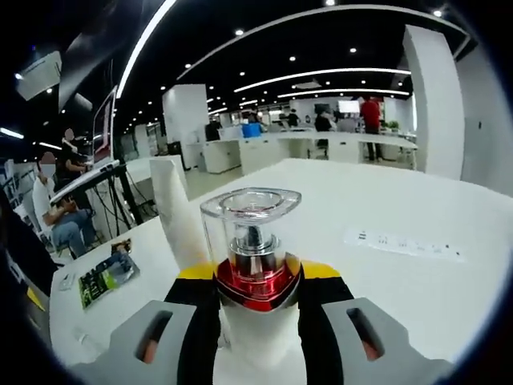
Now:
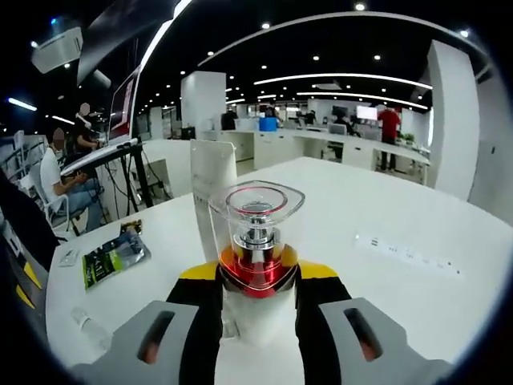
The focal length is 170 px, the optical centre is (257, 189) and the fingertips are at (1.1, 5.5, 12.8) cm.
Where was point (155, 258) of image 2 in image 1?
[145, 274]
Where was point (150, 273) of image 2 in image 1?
[141, 289]
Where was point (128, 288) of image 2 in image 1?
[122, 305]
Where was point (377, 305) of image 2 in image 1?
[379, 304]
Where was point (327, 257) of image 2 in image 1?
[323, 256]
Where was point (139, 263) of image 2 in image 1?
[130, 280]
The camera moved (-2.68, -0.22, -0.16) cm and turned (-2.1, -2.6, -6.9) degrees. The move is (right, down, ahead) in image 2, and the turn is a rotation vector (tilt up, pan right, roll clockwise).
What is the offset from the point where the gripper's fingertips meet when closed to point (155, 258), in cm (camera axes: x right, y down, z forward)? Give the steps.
Same point in image 1: (145, 274)
Lens distortion: too large to triangulate
Depth by eye ≈ 23.1 cm
Right of the camera ≈ -17.2 cm
Down from the camera ≈ 11.7 cm
From the fingertips = (right, down, depth) - fingertips = (-17.2, 11.7, 23.1) - (1.1, 5.5, 12.8) = (-18.3, 6.2, 10.3) cm
Between the fingers? no
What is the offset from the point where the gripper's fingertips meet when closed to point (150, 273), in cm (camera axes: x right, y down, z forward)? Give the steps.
Same point in image 1: (141, 289)
Lens distortion: too large to triangulate
Depth by eye ≈ 19.9 cm
Right of the camera ≈ -16.6 cm
Down from the camera ≈ 13.0 cm
From the fingertips = (right, down, depth) - fingertips = (-16.6, 13.0, 19.9) - (1.1, 5.5, 12.8) = (-17.7, 7.5, 7.1) cm
Between the fingers? no
